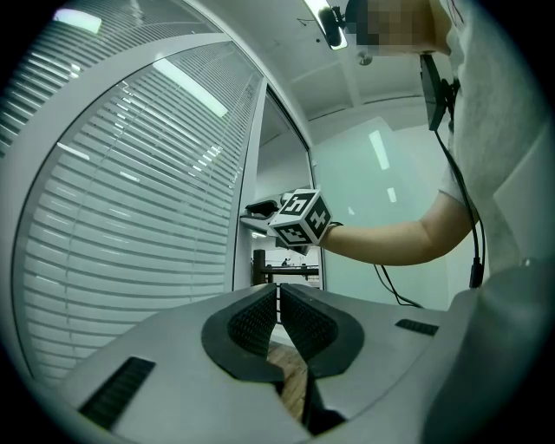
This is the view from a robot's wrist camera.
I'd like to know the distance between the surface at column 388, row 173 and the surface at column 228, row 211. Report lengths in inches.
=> Looks like 50.9 inches.
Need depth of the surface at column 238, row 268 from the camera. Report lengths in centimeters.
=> I'd say 28.4 centimeters.
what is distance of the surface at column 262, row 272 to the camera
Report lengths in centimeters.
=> Approximately 204.5 centimeters.
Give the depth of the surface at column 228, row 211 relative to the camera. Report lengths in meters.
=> Depth: 0.315 meters.
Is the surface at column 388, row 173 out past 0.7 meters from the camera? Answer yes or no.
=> yes
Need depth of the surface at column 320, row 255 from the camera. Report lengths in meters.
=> Roughly 1.073 meters from the viewpoint.
